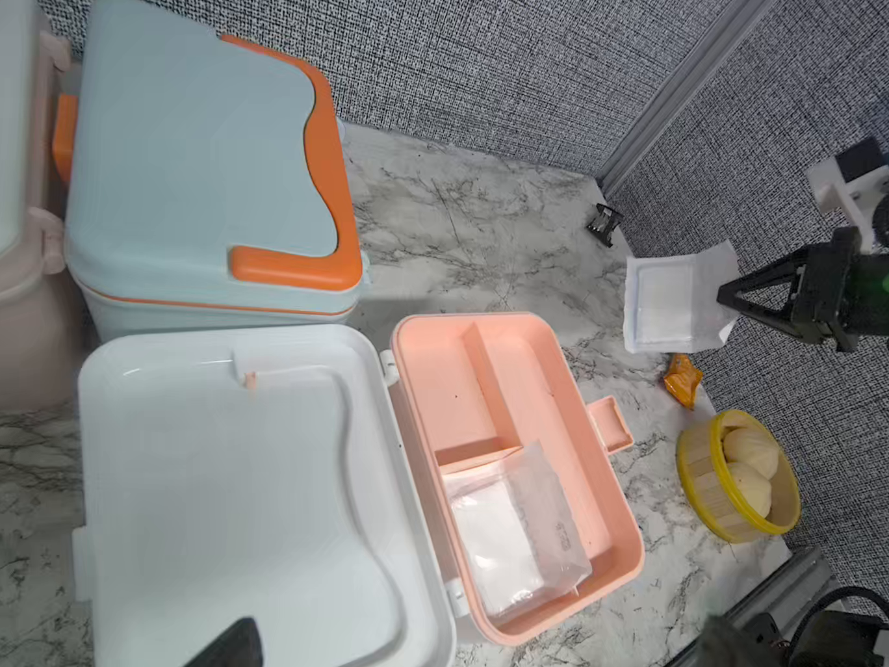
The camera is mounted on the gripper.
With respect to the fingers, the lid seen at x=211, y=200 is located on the left.
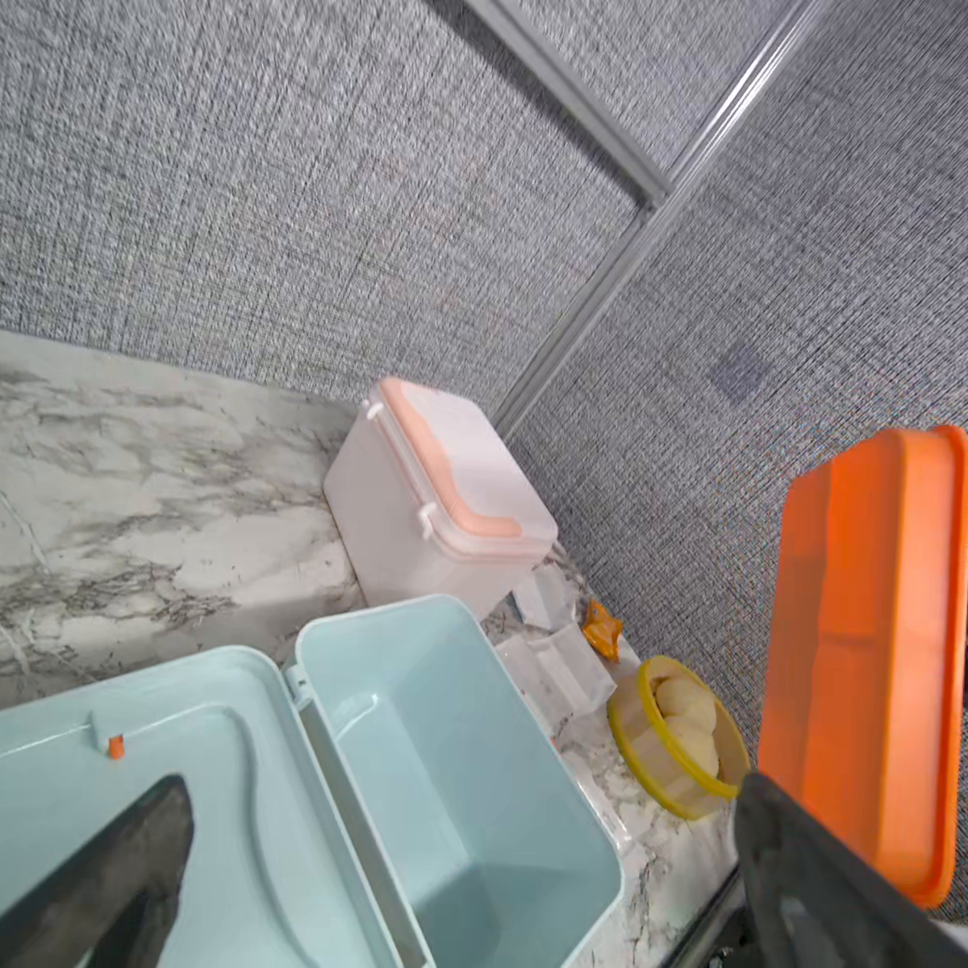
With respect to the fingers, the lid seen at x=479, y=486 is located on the right.
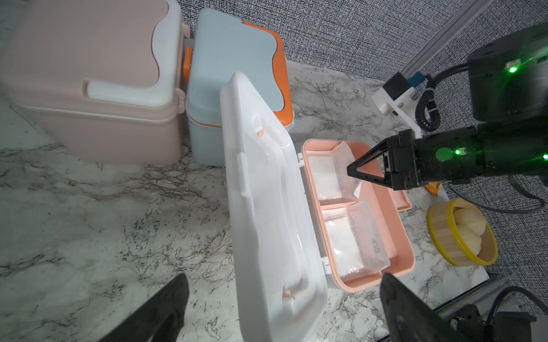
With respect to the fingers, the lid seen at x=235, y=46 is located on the left.
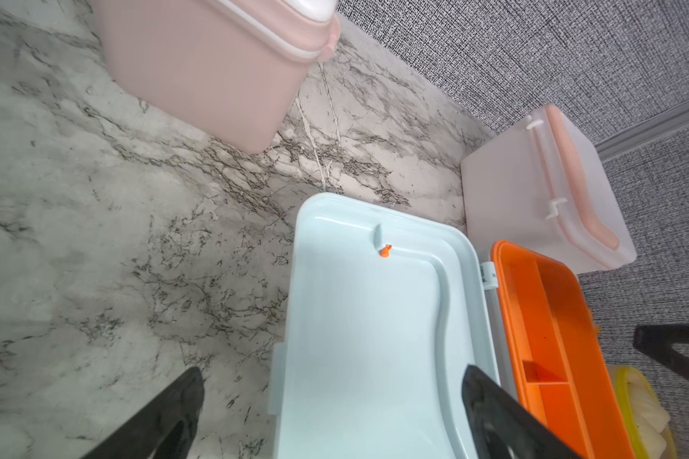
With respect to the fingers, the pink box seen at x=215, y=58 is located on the left.
